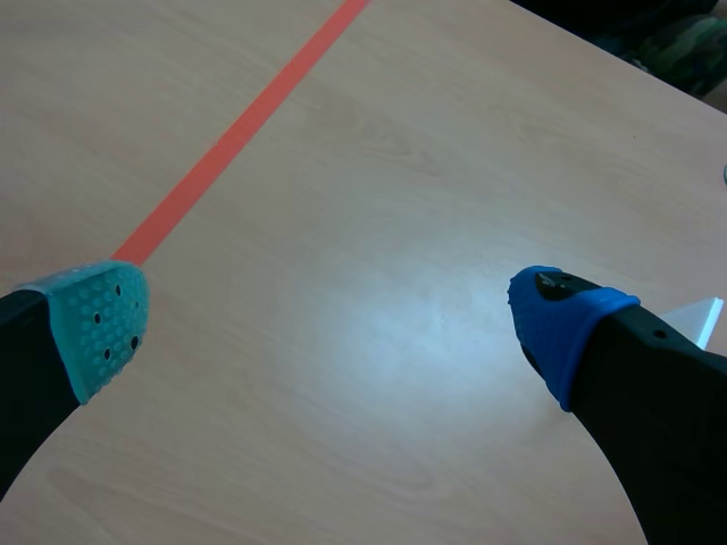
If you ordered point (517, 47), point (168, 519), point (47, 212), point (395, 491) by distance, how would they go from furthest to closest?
point (517, 47), point (47, 212), point (395, 491), point (168, 519)

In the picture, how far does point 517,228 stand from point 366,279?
0.146m

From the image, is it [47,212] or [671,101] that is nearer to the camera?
[47,212]

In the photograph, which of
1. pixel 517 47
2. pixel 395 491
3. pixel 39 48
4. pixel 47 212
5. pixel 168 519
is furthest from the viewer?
pixel 517 47

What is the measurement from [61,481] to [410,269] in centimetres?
25.9

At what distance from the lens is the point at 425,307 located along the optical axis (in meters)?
0.338

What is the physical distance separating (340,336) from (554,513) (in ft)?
0.618

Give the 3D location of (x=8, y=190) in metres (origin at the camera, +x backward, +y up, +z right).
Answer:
(-0.308, 0.056, -0.255)

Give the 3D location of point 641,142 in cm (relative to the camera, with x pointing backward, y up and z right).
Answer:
(-46.5, 13.5, 28.6)

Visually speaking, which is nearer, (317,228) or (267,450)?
(267,450)

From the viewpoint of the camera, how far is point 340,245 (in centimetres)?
34.4

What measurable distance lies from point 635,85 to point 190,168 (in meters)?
0.488

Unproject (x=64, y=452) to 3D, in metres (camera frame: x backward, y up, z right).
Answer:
(-0.254, -0.106, -0.178)

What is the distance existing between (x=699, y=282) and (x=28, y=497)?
53.1 cm

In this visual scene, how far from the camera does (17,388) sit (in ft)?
0.273

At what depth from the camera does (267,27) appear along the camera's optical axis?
42.1cm

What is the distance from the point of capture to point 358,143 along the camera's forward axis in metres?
0.387

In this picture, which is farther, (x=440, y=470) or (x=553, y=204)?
(x=553, y=204)

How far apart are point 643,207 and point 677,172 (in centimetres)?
7.5

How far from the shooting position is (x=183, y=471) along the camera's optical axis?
0.862 ft

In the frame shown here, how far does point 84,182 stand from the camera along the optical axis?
322 mm

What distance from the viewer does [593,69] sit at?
49.7 cm

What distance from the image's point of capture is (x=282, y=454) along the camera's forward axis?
0.277m
